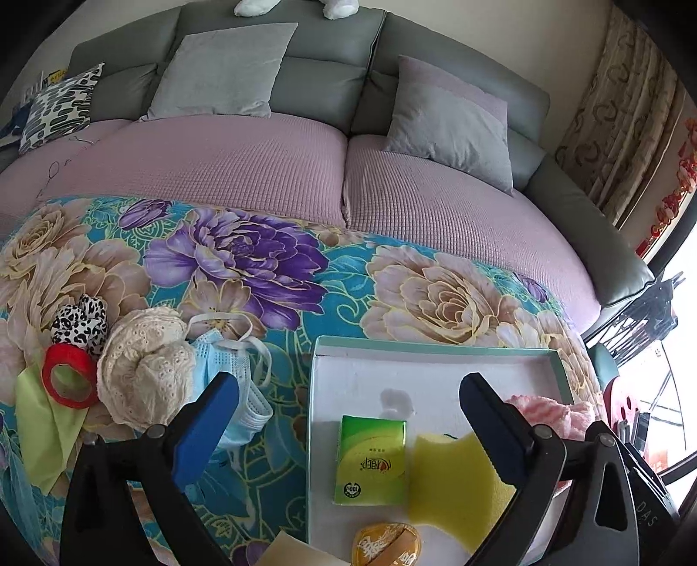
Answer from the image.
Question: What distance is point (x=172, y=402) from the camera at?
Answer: 117mm

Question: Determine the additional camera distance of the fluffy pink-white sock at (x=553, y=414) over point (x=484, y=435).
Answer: 82mm

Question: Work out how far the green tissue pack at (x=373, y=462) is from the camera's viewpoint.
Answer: 148mm

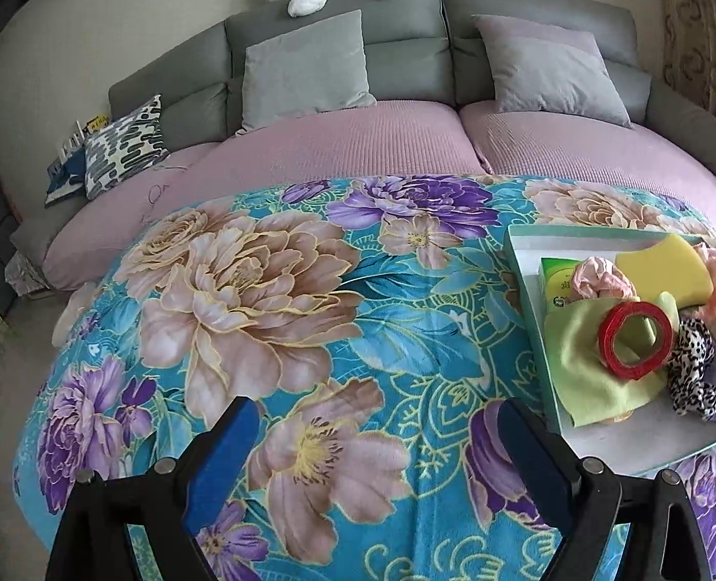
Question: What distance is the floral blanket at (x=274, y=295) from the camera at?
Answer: 291mm

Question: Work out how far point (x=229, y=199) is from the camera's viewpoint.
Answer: 470mm

